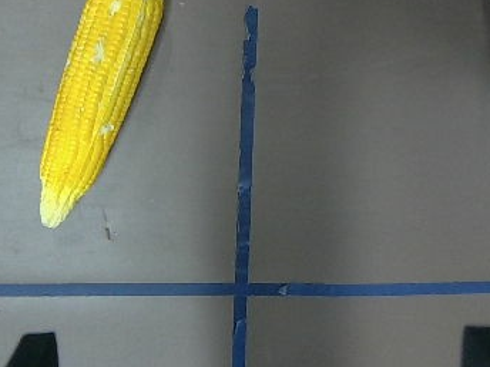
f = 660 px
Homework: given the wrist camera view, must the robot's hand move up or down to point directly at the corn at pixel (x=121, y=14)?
up
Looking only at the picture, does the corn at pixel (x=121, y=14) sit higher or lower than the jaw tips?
higher
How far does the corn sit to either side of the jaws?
3 inches left
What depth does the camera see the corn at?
17 inches
